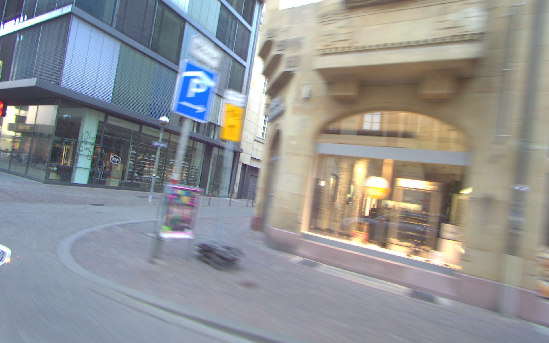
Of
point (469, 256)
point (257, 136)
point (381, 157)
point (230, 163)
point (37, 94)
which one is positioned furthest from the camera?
point (257, 136)

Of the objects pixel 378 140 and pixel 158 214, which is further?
pixel 158 214

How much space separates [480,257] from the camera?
4849 mm

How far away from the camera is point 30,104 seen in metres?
15.7

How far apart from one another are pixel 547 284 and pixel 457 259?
1.34 m

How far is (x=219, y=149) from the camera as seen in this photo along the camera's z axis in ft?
72.6

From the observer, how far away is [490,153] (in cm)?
494

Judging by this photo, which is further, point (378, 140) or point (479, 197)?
point (378, 140)

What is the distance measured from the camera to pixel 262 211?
8.84 metres

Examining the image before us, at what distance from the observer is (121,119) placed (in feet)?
49.9

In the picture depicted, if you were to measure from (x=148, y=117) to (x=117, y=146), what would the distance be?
1084 cm

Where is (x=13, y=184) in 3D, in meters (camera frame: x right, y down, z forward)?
(-10.60, 0.20, 11.40)

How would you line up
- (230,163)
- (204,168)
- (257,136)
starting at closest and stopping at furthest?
(204,168) < (230,163) < (257,136)

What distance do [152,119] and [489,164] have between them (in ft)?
51.3

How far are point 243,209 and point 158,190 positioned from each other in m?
5.55

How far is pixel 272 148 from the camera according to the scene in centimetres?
885

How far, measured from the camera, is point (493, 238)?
15.7ft

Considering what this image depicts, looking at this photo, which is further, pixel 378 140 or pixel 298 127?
pixel 378 140

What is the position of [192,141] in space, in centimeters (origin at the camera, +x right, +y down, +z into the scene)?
(-594, -256, 2017)

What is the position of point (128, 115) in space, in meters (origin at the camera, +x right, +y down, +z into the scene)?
(-7.70, -3.20, 14.77)

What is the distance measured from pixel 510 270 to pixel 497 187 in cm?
131

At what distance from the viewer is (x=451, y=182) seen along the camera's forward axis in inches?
668

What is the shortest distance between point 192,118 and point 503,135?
506 cm
